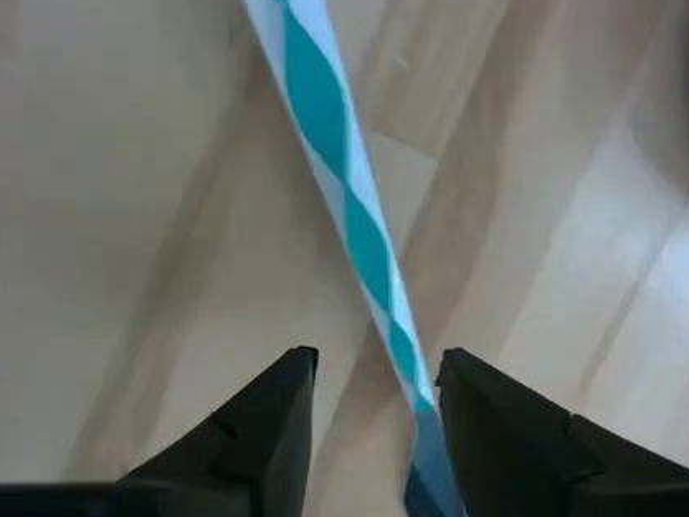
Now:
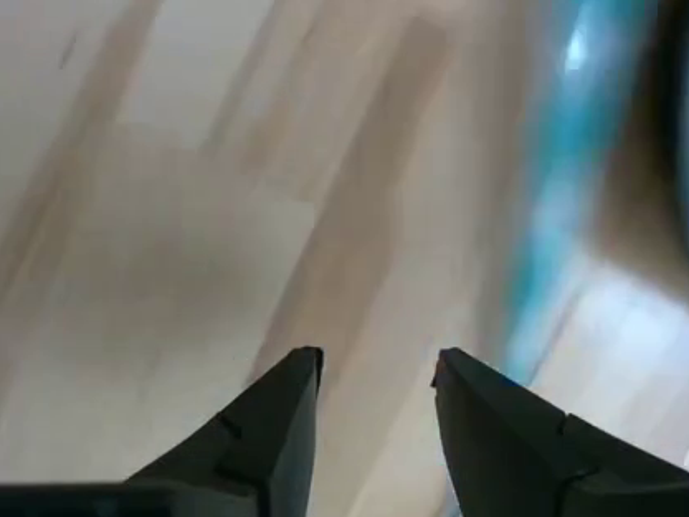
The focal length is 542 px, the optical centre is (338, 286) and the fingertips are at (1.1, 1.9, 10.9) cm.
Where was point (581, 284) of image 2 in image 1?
[670, 220]
